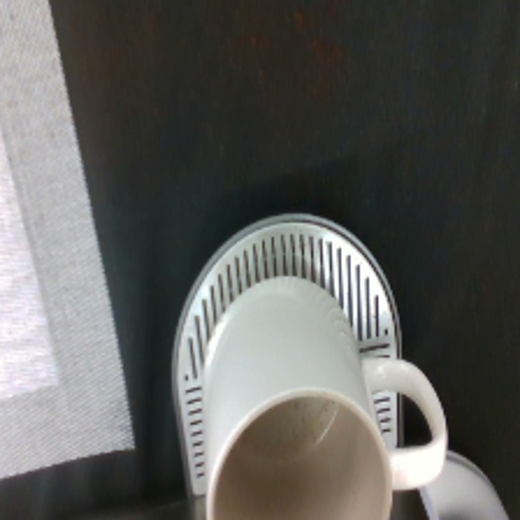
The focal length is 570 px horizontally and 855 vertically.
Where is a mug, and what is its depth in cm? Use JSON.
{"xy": [291, 428], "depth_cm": 37.3}
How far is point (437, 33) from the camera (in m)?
0.34
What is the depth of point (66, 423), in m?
0.39
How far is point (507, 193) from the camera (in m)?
0.37
